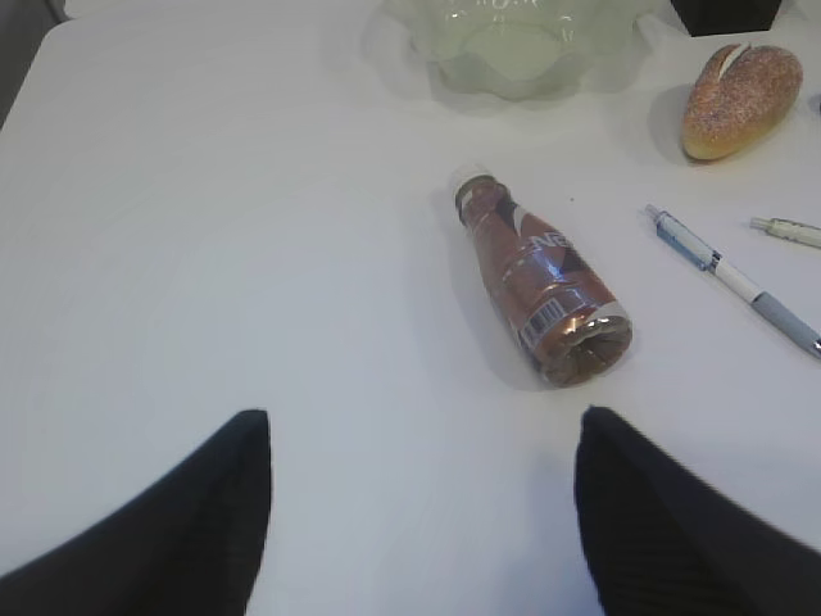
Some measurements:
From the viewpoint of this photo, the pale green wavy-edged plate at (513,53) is 22 inches away.
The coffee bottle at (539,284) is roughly 2 inches across.
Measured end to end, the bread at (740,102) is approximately 4 inches.
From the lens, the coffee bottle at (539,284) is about 13 inches away.
